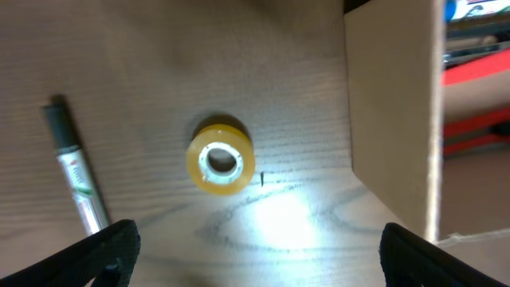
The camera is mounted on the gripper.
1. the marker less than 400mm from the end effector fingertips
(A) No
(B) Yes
(B) Yes
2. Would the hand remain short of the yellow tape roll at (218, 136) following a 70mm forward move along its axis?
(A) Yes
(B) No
(A) Yes
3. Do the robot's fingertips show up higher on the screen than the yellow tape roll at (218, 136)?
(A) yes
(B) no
(B) no
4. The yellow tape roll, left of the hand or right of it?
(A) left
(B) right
(A) left
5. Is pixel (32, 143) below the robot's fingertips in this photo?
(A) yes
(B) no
(B) no
